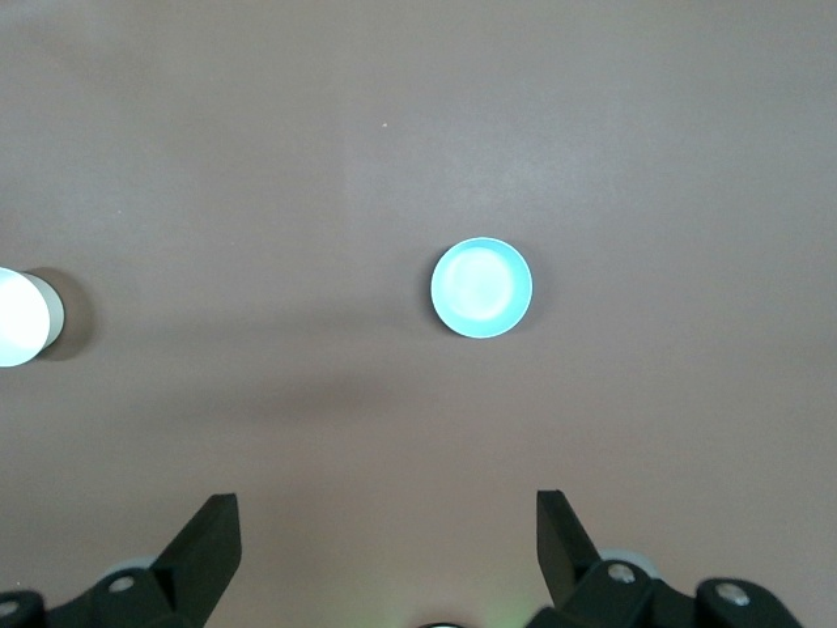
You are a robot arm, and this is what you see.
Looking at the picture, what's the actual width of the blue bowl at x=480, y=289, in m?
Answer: About 0.12 metres, judging by the image.
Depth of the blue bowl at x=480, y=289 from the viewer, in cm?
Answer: About 63 centimetres.
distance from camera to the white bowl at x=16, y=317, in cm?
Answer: Depth: 62 centimetres.
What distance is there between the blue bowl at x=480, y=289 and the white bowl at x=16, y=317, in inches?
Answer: Around 23 inches, point to point.
